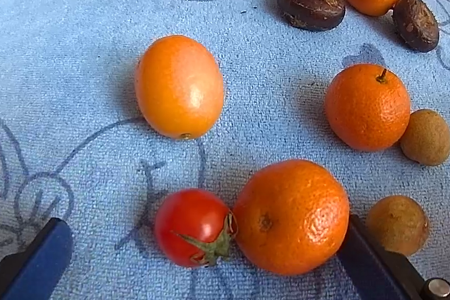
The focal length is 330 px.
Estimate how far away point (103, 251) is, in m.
0.11
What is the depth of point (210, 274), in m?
0.11
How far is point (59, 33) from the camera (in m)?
0.18
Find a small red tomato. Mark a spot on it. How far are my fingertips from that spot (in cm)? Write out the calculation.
Where the fingertips would meet: at (202, 211), depth ~ 13.1 cm
Small red tomato: at (193, 226), depth ~ 9.6 cm
Ahead = object depth - fingertip depth = 9.6 - 13.1 = -3.5 cm
Right of the fingertips ~ -0.3 cm
Down from the fingertips ~ -0.4 cm
Straight-line distance = sqrt(ahead**2 + right**2 + down**2) = sqrt((-3.5)**2 + (-0.3)**2 + (-0.4)**2) = 3.5 cm
